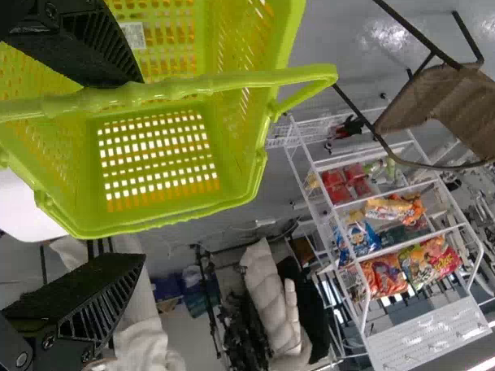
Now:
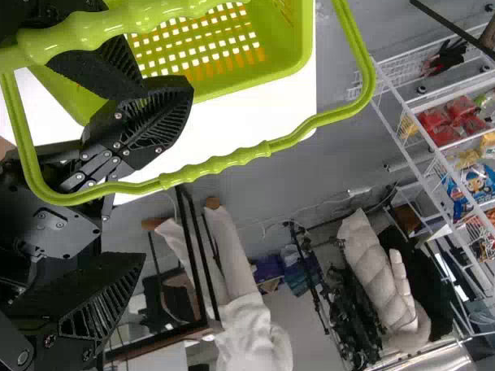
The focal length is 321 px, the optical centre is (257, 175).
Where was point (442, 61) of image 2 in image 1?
[346, 130]
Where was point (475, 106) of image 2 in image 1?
[364, 173]
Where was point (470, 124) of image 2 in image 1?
[359, 187]
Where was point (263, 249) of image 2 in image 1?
[166, 268]
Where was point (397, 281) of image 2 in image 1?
[288, 308]
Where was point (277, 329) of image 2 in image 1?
[173, 354]
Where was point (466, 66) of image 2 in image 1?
[363, 135]
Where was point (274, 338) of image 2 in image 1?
[169, 364]
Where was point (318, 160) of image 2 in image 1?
hidden
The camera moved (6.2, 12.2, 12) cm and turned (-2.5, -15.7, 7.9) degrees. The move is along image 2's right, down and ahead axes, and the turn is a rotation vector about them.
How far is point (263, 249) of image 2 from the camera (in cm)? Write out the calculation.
In image 1: (166, 268)
Lens distortion: small
Corrected for the turn = (166, 268) rotated by (2.5, 15.7, -7.9) degrees = (268, 255)
Parallax in y = 255 - 249 = 6 px, too small to triangulate
Depth by eye ≈ 384.4 cm
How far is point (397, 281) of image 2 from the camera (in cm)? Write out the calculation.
In image 1: (288, 308)
Lens distortion: small
Corrected for the turn = (288, 308) rotated by (2.5, 15.7, -7.9) degrees = (399, 289)
Parallax in y = 289 - 281 = 8 px, too small to triangulate
Depth by eye ≈ 291.2 cm
